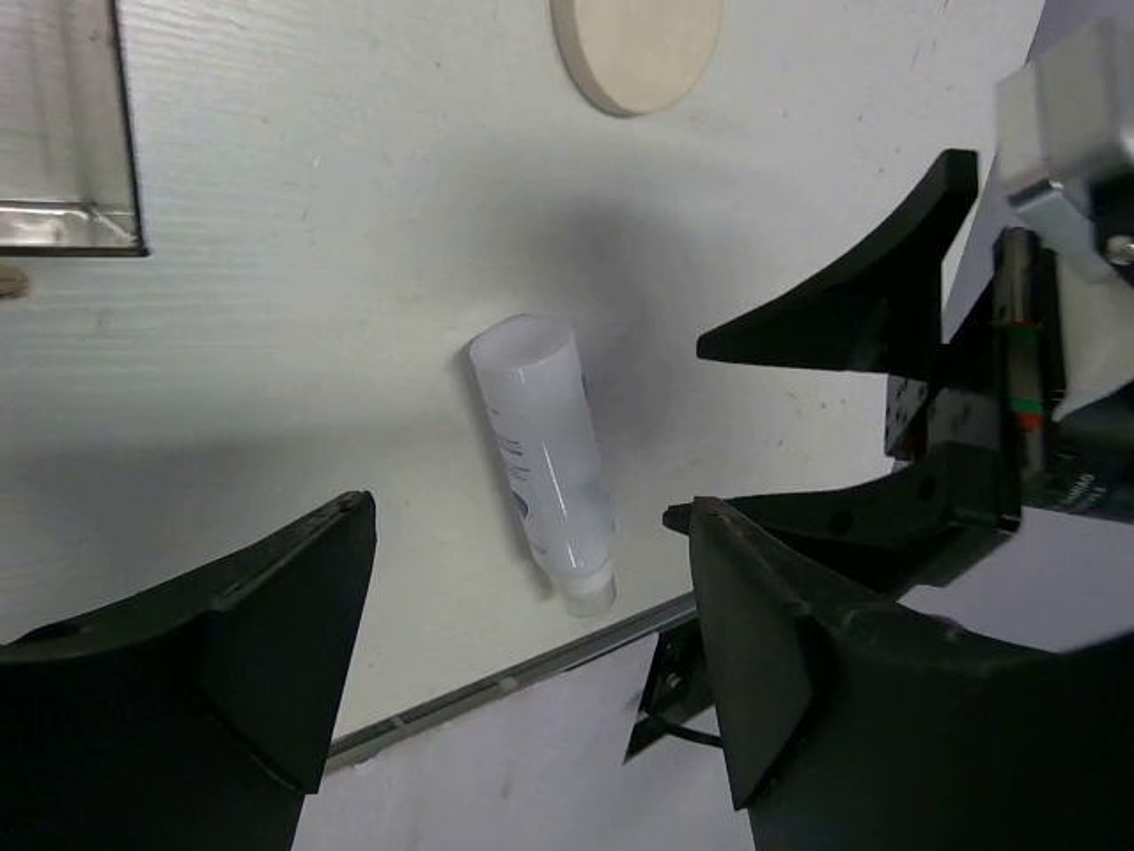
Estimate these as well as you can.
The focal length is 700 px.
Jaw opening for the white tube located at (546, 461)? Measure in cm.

4.3 cm

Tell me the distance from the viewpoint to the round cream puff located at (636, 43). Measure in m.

0.279 m

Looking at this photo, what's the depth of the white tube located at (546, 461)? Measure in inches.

11.9 in

